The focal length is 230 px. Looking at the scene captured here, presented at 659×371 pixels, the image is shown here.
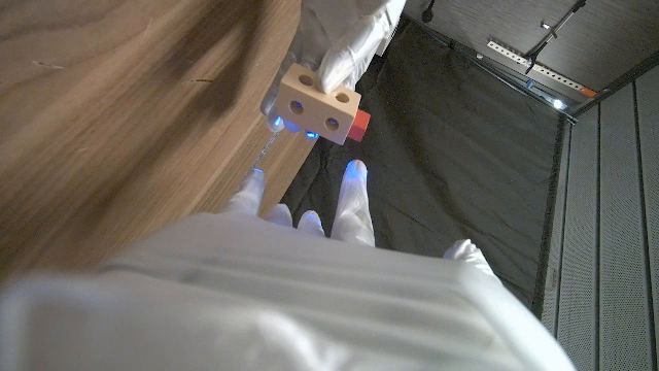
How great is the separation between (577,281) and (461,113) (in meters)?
1.107

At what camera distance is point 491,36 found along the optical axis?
70.74 inches

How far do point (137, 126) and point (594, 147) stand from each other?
2.411m

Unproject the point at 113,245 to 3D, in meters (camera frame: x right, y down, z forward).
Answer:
(-0.211, 0.047, 0.220)

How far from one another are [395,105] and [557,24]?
1686 millimetres

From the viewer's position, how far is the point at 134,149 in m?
0.197

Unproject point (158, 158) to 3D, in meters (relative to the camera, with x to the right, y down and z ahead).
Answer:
(-0.171, -0.031, 0.222)

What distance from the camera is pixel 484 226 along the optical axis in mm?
744

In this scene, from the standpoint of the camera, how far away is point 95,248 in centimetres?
20.4

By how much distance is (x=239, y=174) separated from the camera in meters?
0.382

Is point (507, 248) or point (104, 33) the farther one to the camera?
point (507, 248)

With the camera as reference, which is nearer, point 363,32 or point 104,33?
point 104,33

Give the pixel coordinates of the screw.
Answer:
(357, 127)

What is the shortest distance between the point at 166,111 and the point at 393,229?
0.611 metres

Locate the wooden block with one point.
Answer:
(320,103)

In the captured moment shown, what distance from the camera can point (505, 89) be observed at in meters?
0.966

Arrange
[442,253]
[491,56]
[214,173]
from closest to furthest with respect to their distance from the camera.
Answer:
[214,173], [442,253], [491,56]

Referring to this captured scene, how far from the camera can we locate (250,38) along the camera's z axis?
0.267 metres

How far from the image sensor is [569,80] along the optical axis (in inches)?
70.67
